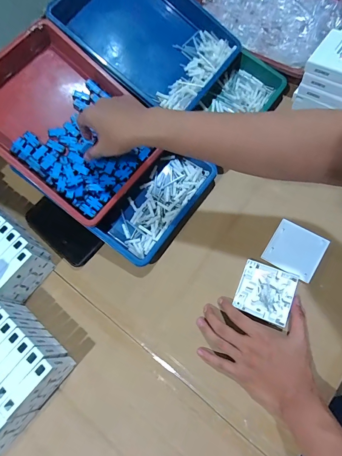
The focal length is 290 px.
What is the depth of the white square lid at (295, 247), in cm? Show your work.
Edge pixels: (271, 237), (320, 263)
Actual size across the view ≈ 9.6 cm
Size in pixels = √((320 - 271)² + (263 - 237)²) = 55 px
Distance from the camera = focal length × actual size / size in pixels = 290 × 9.6 / 55 = 50.6 cm
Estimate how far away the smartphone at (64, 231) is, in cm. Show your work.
Edge pixels: (30, 208), (91, 258)
Actual size across the view ≈ 15.1 cm
Size in pixels = √((91 - 30)² + (258 - 208)²) = 79 px
Distance from the camera = focal length × actual size / size in pixels = 290 × 15.1 / 79 = 55.4 cm
